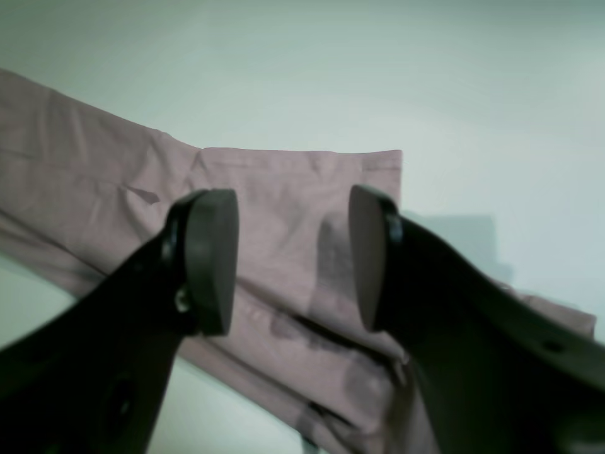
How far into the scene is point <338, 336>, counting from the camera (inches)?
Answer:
around 9.1 inches
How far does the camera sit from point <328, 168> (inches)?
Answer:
around 10.3 inches
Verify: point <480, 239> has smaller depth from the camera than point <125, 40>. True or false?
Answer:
true
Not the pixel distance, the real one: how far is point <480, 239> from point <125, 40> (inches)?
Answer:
around 13.4 inches
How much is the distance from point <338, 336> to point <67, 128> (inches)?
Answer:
around 11.0 inches
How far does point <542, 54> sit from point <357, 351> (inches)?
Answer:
around 10.4 inches
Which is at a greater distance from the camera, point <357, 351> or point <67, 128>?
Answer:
point <67, 128>
